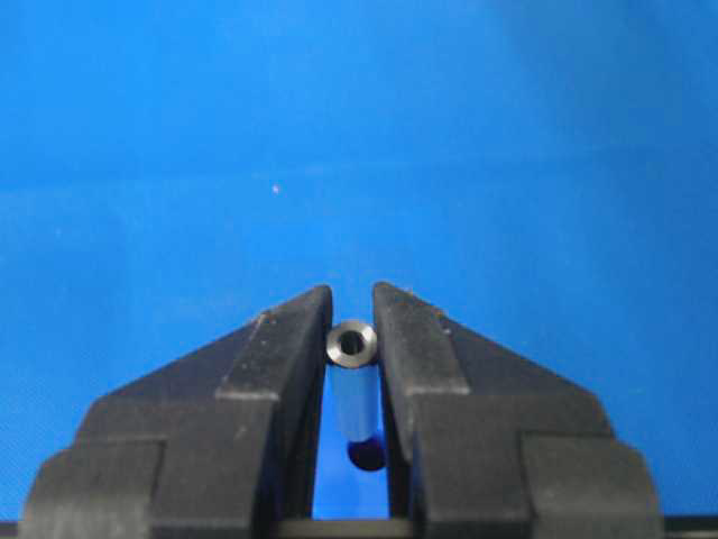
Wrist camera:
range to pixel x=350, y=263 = 11in
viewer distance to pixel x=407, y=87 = 13in
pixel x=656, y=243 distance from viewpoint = 11in
